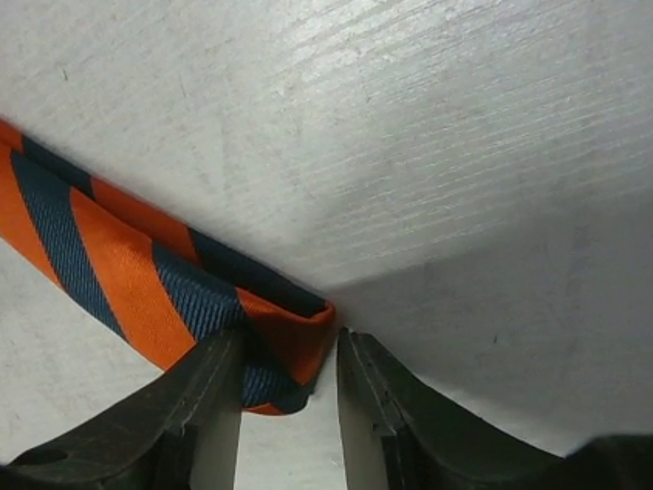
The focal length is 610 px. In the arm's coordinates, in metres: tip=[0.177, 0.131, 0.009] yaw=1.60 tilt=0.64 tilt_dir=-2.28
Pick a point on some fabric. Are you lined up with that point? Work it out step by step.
Fabric: pixel (158, 282)
Where the gripper would land if it went straight down: (278, 337)
Error right in the image ≈ -0.033 m
Error up in the image ≈ 0.009 m
Image right, in the arm's axes = (cos(yaw), sin(yaw)) = (cos(1.60), sin(1.60)) = (-0.029, 1.000)
Image up, in the arm's axes = (-sin(yaw), cos(yaw)) = (-1.000, -0.029)
Move = error right × image right + error up × image up = -0.033 × (-0.029, 1.000) + 0.009 × (-1.000, -0.029) = (-0.008, -0.033) m
Goal = tip + move = (0.177, 0.131) + (-0.008, -0.033) = (0.169, 0.098) m
Length of the move = √((-0.008)² + (-0.033)²) = 0.034 m
Lined up (within 0.02 m)? 0.034 ≥ 0.02, so no
